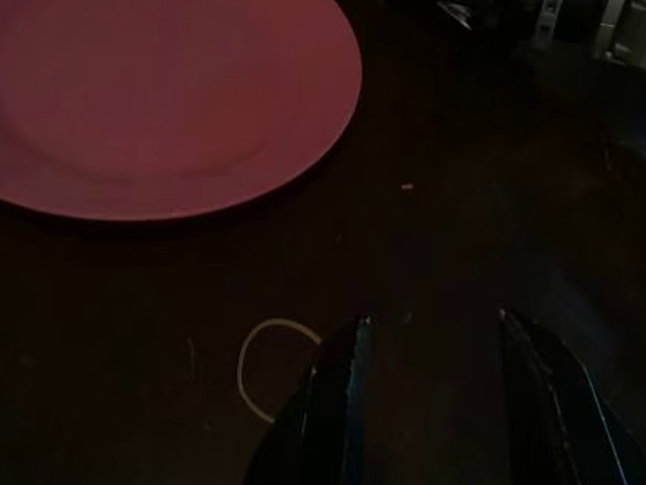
> Which one is less deep in the scene, the surface at (x=525, y=368) or the surface at (x=485, y=283)?
[a] the surface at (x=525, y=368)
[b] the surface at (x=485, y=283)
[a]
> How far into the scene is the surface at (x=87, y=110), counting from the camera?
[a] 6.2 in
[b] 11.2 in
[c] 1.9 in
[d] 3.4 in
[b]
> Compare the depth of the surface at (x=412, y=202) and the surface at (x=566, y=377); which is closer to the camera?
[a] the surface at (x=412, y=202)
[b] the surface at (x=566, y=377)
[b]
